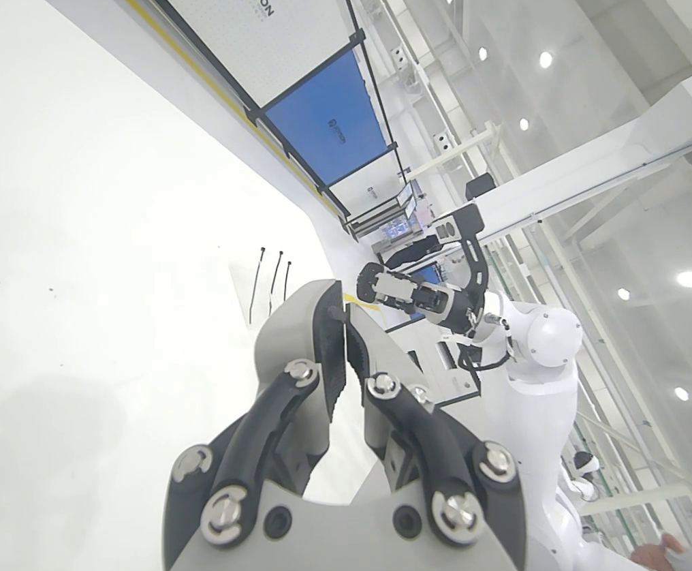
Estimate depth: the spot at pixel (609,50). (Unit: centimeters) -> About 258.9 cm
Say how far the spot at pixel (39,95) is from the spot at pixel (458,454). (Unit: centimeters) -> About 35.4 cm
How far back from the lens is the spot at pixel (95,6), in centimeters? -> About 124.8 cm
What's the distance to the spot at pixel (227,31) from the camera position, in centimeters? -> About 170.2 cm
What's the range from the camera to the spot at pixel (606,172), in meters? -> About 2.351 m
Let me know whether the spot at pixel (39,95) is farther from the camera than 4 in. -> Yes
